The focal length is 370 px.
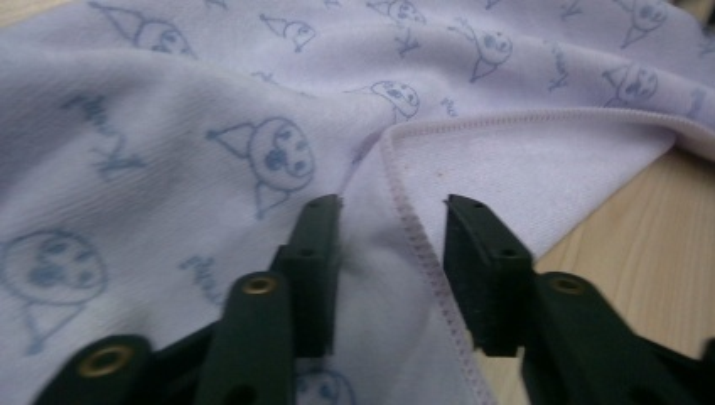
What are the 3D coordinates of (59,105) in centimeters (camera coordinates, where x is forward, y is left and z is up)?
(9.4, 7.7, 2.5)

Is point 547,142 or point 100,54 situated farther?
point 547,142

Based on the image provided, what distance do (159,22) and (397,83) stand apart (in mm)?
96

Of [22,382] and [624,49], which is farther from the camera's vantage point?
[624,49]

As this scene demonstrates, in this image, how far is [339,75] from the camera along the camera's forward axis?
157 mm

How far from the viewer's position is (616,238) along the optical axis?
0.16 metres

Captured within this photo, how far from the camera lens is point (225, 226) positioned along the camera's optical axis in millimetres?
99

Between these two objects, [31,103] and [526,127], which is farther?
[526,127]

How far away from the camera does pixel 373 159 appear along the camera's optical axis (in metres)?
0.13

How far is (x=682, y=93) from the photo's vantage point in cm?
20.9

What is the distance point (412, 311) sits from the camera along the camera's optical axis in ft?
0.30

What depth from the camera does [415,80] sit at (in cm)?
16.6

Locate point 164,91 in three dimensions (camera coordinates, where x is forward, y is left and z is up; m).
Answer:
(0.101, 0.053, 0.030)

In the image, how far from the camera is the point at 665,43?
0.23m

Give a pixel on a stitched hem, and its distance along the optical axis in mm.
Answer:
(413, 228), 100 mm

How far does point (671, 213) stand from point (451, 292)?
0.517ft

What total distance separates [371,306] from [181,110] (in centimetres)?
7.3

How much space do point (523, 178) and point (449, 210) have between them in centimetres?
7.8
